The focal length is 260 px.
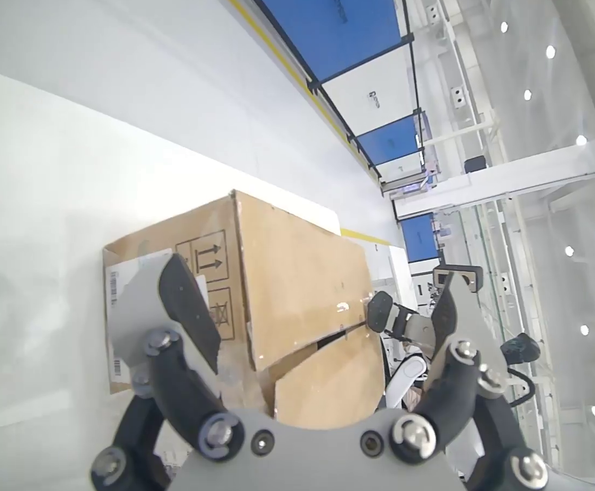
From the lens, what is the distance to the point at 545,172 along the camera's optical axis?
4.08 m

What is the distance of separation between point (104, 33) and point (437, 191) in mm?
5842

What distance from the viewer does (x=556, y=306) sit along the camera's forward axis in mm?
4787

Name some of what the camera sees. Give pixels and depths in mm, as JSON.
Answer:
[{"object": "box", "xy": [300, 277], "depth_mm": 225}]

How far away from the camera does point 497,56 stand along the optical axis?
5.09 m

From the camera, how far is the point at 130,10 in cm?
108.4

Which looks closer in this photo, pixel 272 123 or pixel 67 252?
pixel 67 252

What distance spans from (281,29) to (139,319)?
2.83 m

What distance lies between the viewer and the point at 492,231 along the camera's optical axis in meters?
5.74

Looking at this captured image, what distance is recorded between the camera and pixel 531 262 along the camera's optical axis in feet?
16.74

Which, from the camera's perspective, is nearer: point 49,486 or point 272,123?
point 49,486

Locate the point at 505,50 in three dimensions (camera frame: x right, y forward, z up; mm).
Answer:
(4362, 4981, 4178)

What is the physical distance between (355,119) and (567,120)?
413.1 centimetres

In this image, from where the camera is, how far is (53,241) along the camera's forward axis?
0.712 ft

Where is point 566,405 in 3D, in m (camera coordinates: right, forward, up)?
(5.679, 4.446, -3.381)

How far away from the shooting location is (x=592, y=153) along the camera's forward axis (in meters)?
3.63

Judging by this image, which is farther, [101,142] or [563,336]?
[563,336]

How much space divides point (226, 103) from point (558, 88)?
6109 mm
